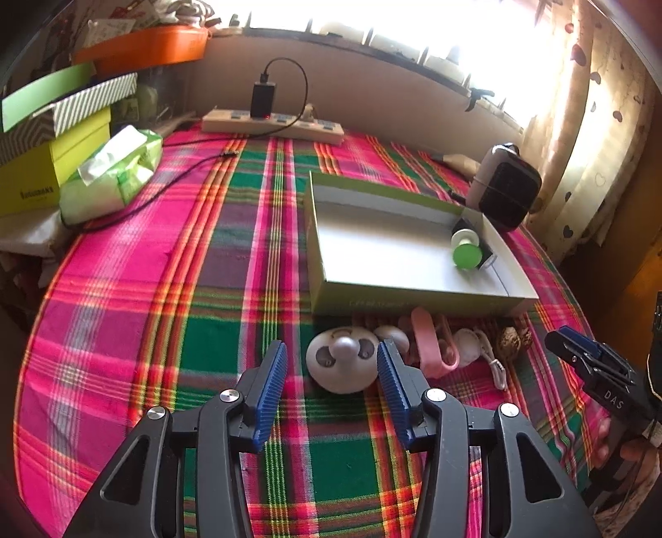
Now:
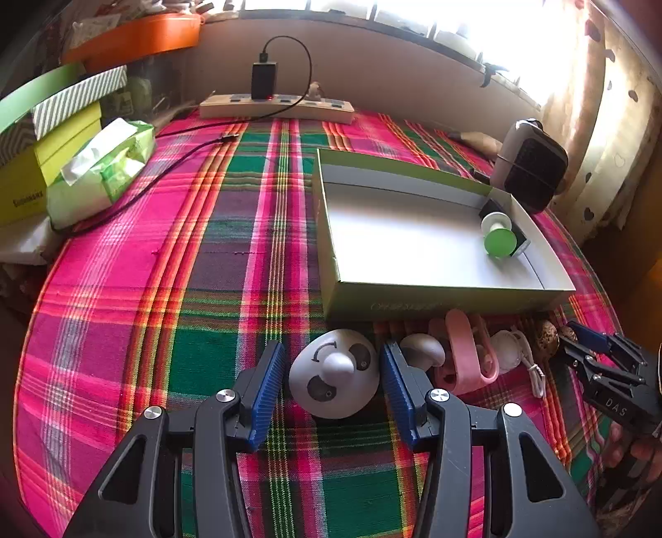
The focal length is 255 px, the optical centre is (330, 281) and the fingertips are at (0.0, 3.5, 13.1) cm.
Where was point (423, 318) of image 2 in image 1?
[394, 315]
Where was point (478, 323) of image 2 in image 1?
[441, 321]
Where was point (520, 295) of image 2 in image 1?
[484, 300]
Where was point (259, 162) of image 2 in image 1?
[257, 179]
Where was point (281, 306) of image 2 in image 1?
[276, 302]
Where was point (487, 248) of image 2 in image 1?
[455, 260]
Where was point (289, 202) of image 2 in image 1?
[284, 217]
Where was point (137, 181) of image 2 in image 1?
[147, 188]
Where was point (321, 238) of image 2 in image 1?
[311, 248]
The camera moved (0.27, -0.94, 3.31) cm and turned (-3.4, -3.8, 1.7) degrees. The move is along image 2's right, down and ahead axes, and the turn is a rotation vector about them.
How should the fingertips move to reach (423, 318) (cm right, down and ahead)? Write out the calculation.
Match in image 1: (394, 315)
Lens distortion: small
With the camera's turn undone = (394, 315) rotated by (3.4, 3.8, -1.7) degrees = (413, 298)
Shift in y = 298 - 318 = -20 px
Pixels from centre = 298 - 281 = 17 px
Depth = (focal length * move down - pixels from centre * move ahead) / shift = (255 * (-0.94) - 17 * 3.31) / (-20) = (-239.7 - 56.27) / (-20) = -295.97 / (-20) = 14.8 cm
Right of the camera ≈ 5.6 cm
Down from the camera ≈ 2.3 cm
Offset = (right, down, depth) - fingertips = (5.6, 2.3, 14.8) - (0.0, 3.5, 13.1) = (5.6, -1.2, 1.7) cm
If I closed now, would that point be between the fingertips? no
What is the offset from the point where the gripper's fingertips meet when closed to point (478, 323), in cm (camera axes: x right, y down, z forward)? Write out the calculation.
Match in image 1: (441, 321)
Lens distortion: too large to triangulate
Depth by eye ≈ 14.1 cm
Right of the camera ≈ 9.3 cm
Down from the camera ≈ 2.7 cm
Offset = (right, down, depth) - fingertips = (9.3, 2.7, 14.1) - (0.0, 3.5, 13.1) = (9.3, -0.8, 1.0) cm
If I closed now, would that point be between the fingertips? no
